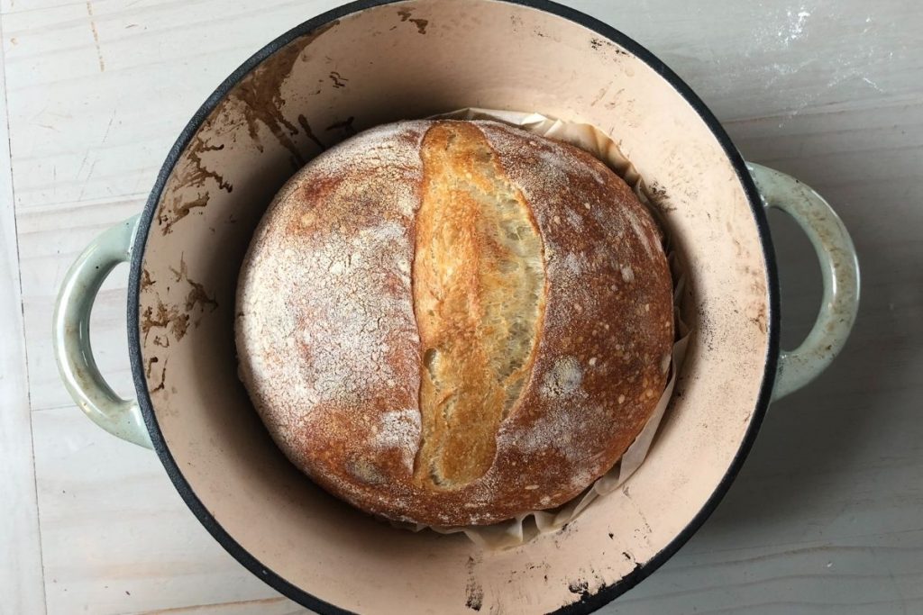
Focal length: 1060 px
Input: Estimate the camera's range to the surface at x=291, y=148.
A: 23.9 centimetres
B: 52.5 centimetres
C: 115.1 centimetres
Output: B
Input: Depth estimate for the round boule bread located at x=453, y=319, please.
A: 25.9 centimetres
B: 143.3 centimetres
C: 81.1 centimetres
D: 45.9 centimetres
Output: D
Input: depth from camera for the parchment paper located at x=644, y=439
A: 50.6 centimetres
B: 35.6 centimetres
Output: A
Input: What depth does the camera see the surface at x=111, y=300 at?
A: 206.6 centimetres
B: 56.3 centimetres
C: 395.9 centimetres
D: 107.8 centimetres
Output: B
Input: How far from the surface at x=852, y=488 is the pale green handle located at x=831, y=269?
A: 8.3 centimetres
B: 58.5 centimetres
C: 30.5 centimetres
D: 16.0 centimetres
Output: D
